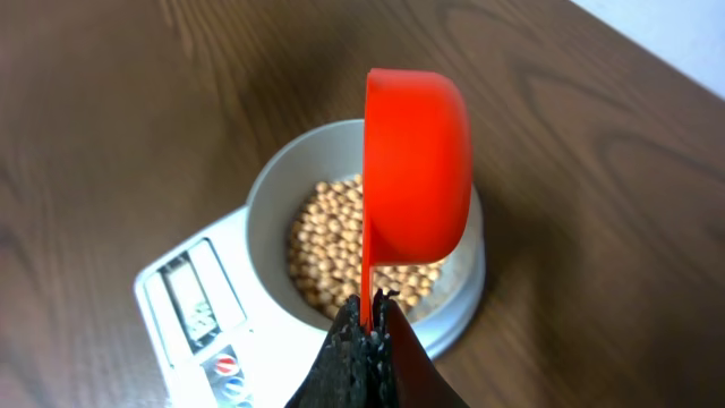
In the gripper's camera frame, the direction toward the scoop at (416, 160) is up.
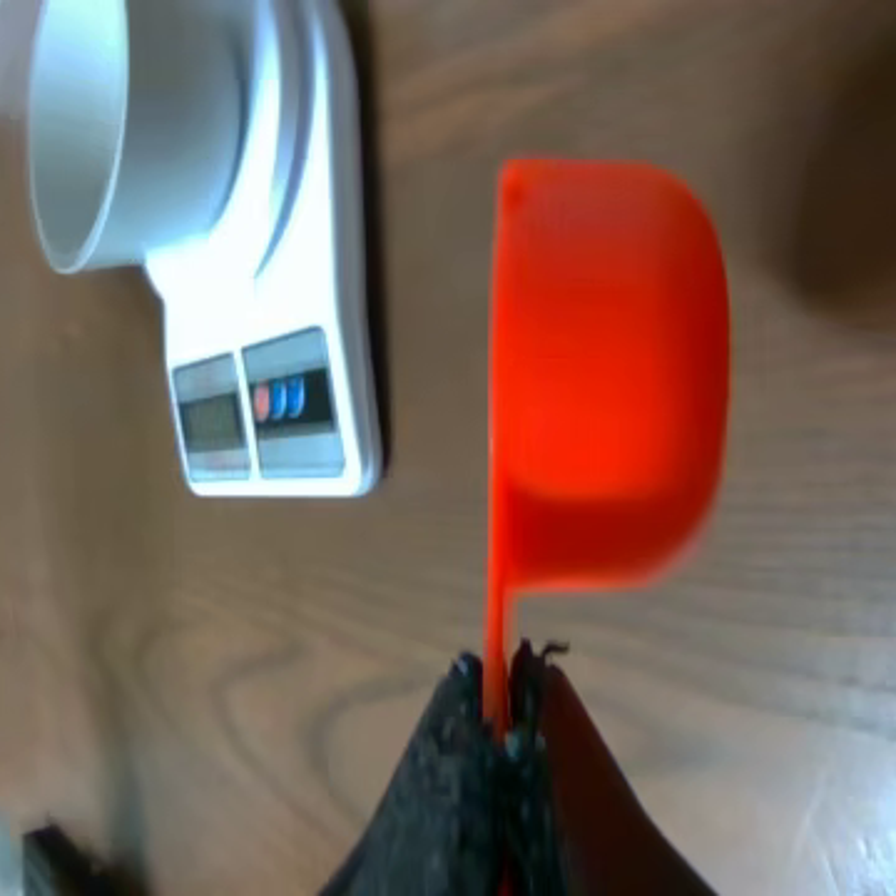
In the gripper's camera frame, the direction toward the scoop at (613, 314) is up.
